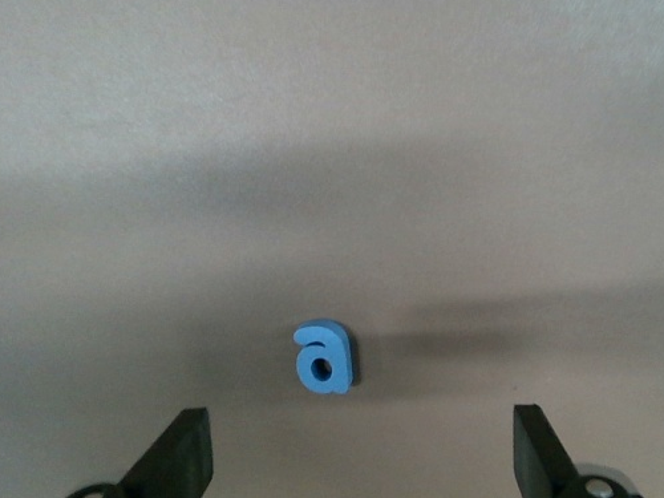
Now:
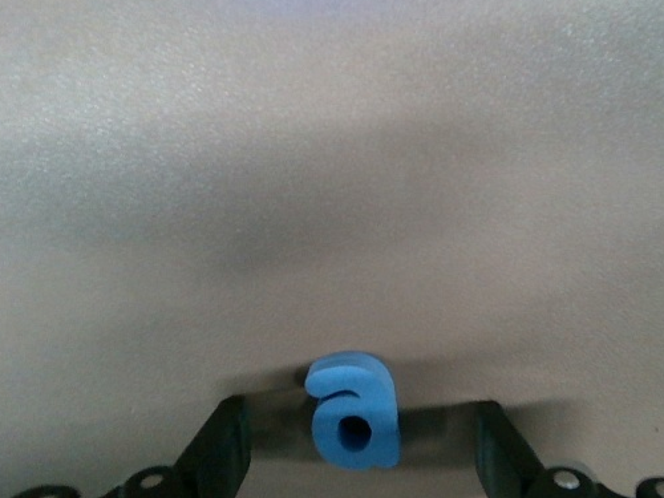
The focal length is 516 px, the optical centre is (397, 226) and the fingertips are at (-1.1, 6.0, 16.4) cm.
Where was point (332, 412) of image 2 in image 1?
[308, 354]
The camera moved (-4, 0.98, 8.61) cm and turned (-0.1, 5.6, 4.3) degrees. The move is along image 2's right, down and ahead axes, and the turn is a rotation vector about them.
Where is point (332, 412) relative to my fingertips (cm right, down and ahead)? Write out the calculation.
Same point in image 1: (308, 354)
Lens distortion: small
Without the rotation = (308, 354) rotated by (0.1, -5.6, -4.3) degrees = (265, 364)
Disparity in x = 265 - 332 = -67 px
Pixels from centre = 265 - 397 = -132 px
Depth = (focal length * move right - pixels from centre * move ahead) / disparity = (516 * (-4) - (-132) * 8.61) / (-67) = (-2064 - (-1136.52)) / (-67) = -927.48 / (-67) = 13.8 cm
Right of the camera = (x - centre x) * depth / focal length = (332 - 397) * 13.8 / 516 = -1.7 cm
Down from the camera = (y - centre y) * depth / focal length = (412 - 226) * 13.8 / 516 = 5.0 cm
Offset = (right, down, depth) - fingertips = (-1.7, 5.0, 13.8) - (-1.1, 6.0, 16.4) = (-0.6, -1.0, -2.6) cm
Between the fingers? maybe
